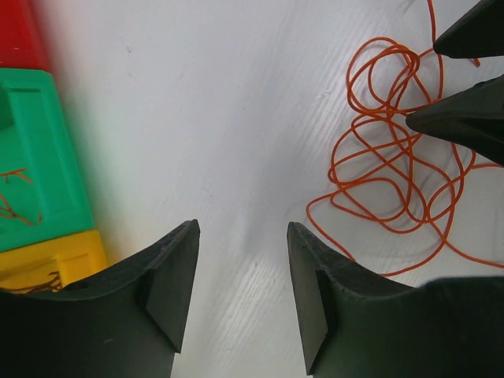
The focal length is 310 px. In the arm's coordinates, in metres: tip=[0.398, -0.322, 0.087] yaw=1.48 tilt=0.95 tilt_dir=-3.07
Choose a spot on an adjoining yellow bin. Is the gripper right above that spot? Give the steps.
Adjoining yellow bin: pixel (51, 264)
Going straight down, the gripper lands at: (268, 220)
Error right in the picture: about -0.140 m
Error up in the picture: about -0.029 m
Picture right, in the arm's axes = (cos(yaw), sin(yaw)) = (cos(1.48), sin(1.48)) = (0.091, 0.996)
Picture up, in the arm's axes = (-sin(yaw), cos(yaw)) = (-0.996, 0.091)
Move = error right * picture right + error up * picture up = -0.140 * (0.091, 0.996) + (-0.029) * (-0.996, 0.091) = (0.016, -0.142) m
Target = tip + move = (0.398, -0.322) + (0.016, -0.142) = (0.414, -0.464) m
Length of the move = sqrt(0.016^2 + (-0.142)^2) = 0.143 m
Lined up (within 0.02 m)? 0.143 >= 0.02, so no
